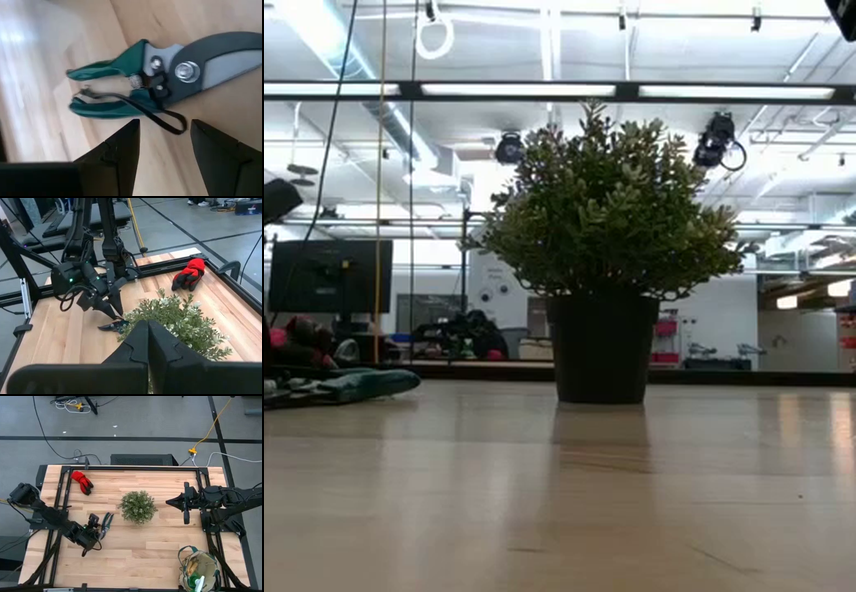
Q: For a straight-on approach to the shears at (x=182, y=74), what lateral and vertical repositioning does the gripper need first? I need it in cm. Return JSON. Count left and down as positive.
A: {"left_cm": -0.8, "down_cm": -3.2}
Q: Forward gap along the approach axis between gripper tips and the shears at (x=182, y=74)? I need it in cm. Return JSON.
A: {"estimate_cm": 0.5}
